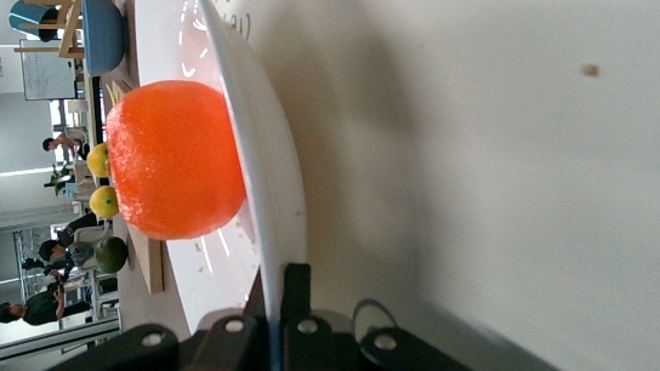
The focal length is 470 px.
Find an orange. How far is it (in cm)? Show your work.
Location: (177, 181)
Edges: (156, 82), (190, 237)
Apparent span = sqrt((190 - 156)**2 + (237 - 82)**2) = 159 px
Physical span ~ 6.5 cm
Depth = focal length * physical span / apparent span = 470 * 6.5 / 159 = 19.2 cm
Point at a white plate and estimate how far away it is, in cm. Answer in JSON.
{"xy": [186, 41], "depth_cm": 23.6}
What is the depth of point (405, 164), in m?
0.141
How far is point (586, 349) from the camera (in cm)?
9.2
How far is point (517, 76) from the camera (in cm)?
10.2
